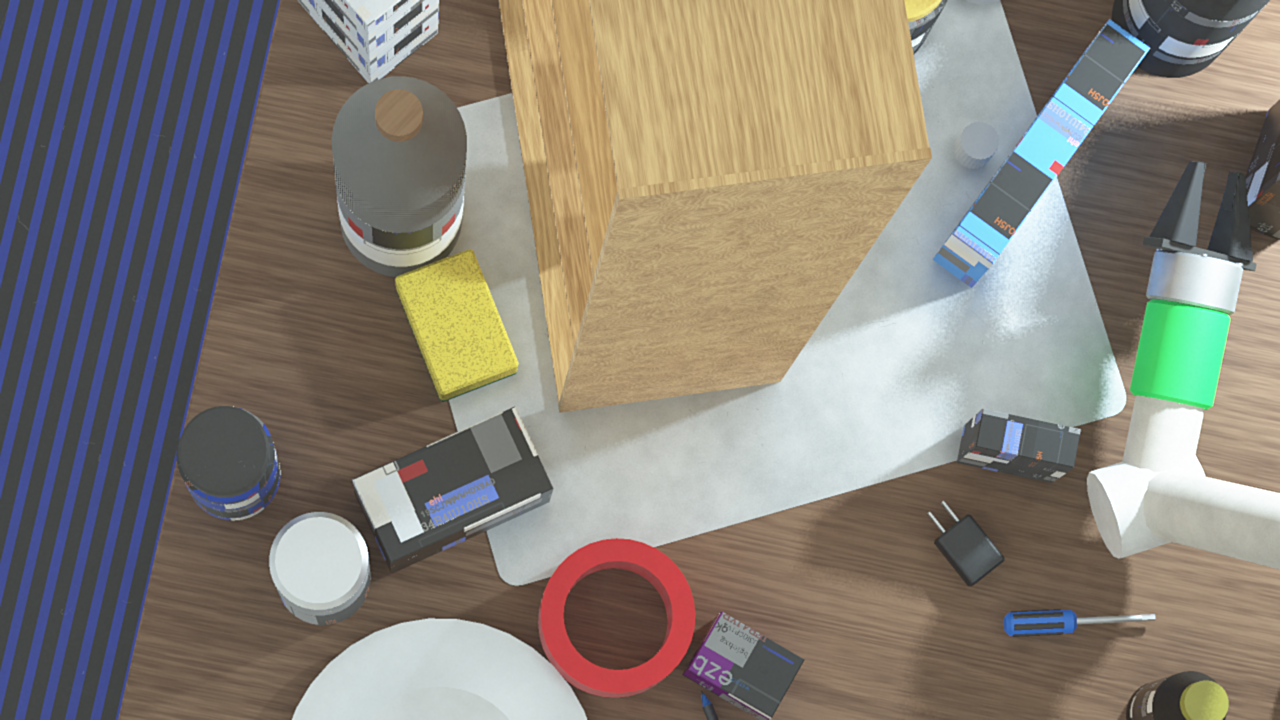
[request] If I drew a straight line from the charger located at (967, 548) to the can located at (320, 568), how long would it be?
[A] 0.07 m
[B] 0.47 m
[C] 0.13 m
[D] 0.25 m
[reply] [B] 0.47 m
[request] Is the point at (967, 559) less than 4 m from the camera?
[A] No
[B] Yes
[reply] [B] Yes
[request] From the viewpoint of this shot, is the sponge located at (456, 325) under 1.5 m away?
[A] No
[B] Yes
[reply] [A] No
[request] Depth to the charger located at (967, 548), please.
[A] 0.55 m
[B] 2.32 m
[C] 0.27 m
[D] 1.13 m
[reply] [B] 2.32 m
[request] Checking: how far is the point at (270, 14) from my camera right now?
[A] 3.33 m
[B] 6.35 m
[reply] [A] 3.33 m
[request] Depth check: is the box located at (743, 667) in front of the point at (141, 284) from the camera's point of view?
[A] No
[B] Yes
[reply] [B] Yes
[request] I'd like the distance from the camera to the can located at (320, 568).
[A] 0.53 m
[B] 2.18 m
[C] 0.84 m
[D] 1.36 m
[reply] [B] 2.18 m
